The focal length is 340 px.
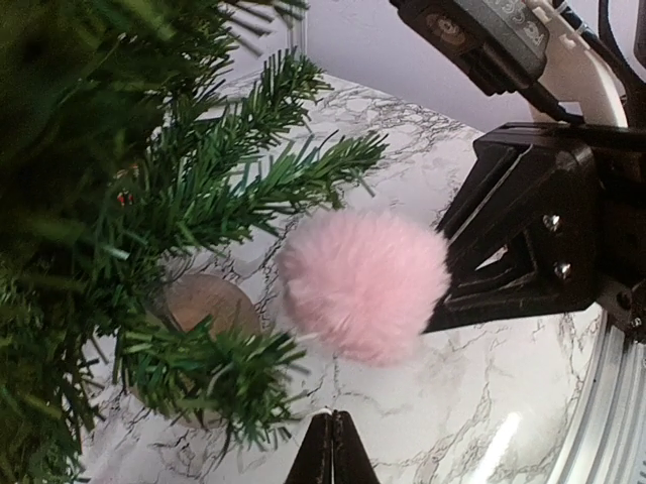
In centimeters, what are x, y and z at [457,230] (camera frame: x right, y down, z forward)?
(4.6, -0.7, 11.7)

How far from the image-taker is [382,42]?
1.933 ft

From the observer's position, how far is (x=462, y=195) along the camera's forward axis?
0.126 m

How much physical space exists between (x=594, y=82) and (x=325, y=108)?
0.476m

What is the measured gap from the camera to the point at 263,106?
167 millimetres

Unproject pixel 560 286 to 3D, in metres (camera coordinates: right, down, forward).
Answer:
(0.087, 0.014, 0.108)

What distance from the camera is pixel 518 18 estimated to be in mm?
78

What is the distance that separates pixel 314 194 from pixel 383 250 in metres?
0.058

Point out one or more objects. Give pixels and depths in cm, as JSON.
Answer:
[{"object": "pompom", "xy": [363, 281], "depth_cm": 9.4}]

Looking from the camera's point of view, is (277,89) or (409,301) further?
(277,89)

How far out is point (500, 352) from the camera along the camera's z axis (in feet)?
0.842

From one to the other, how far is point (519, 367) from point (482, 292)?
0.182 metres

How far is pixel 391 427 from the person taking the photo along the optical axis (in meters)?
0.220

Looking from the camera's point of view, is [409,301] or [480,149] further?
[480,149]

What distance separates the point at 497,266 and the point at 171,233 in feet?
0.454

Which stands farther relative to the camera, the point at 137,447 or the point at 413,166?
the point at 413,166

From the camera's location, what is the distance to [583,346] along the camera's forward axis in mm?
254

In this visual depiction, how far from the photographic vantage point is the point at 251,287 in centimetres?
29.8
